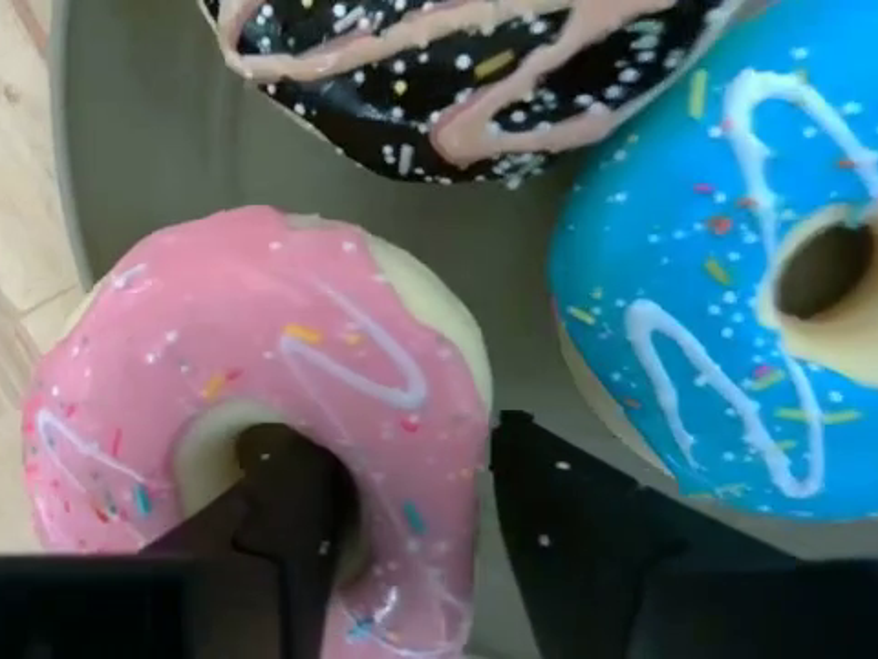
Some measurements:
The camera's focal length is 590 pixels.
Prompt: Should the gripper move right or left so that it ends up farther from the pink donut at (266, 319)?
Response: right

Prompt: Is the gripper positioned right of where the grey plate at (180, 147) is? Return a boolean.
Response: true

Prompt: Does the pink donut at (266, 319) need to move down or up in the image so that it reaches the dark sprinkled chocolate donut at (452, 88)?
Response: up

